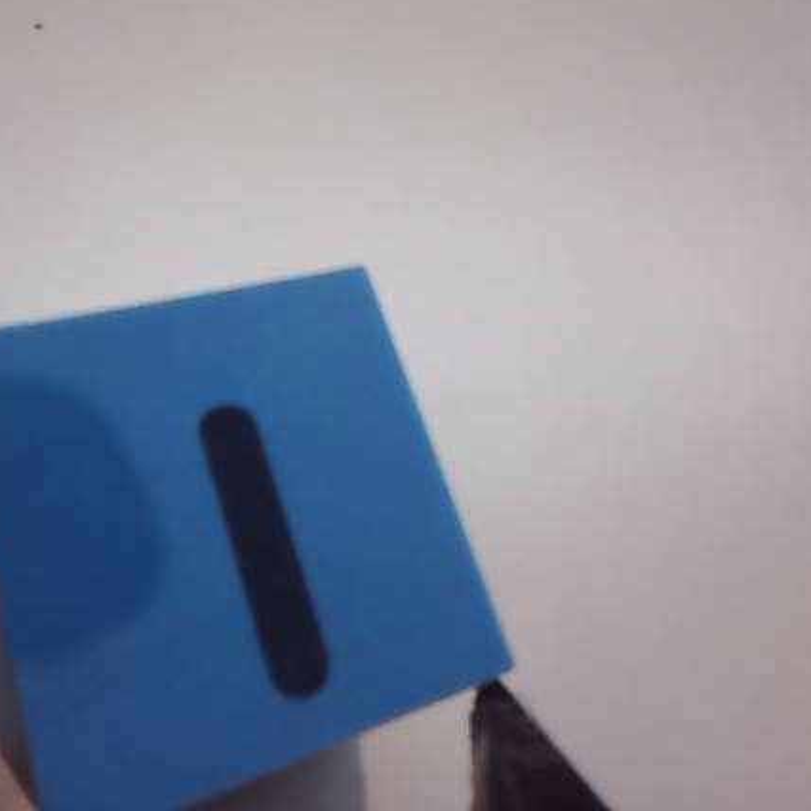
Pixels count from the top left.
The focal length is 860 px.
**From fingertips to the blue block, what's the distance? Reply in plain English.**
From the end effector fingertips to the blue block it is 0.015 m.

